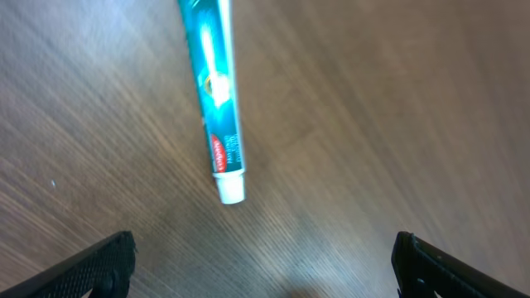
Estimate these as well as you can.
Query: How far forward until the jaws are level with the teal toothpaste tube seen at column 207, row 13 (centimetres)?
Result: 10.9 centimetres or so.
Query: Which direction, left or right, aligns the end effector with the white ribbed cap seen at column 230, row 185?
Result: Left, as far as I can tell.
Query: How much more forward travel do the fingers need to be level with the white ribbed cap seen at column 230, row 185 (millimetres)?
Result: 76 millimetres or so.
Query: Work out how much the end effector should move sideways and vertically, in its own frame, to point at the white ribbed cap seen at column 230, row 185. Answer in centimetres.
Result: It's 2.2 centimetres to the left and 2.5 centimetres down.
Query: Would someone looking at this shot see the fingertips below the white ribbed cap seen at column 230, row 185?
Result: Yes.
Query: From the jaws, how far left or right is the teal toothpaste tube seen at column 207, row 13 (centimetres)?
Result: I'd say 3.4 centimetres to the left.
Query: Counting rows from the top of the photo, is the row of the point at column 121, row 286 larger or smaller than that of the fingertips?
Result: The row number is larger for the point at column 121, row 286.
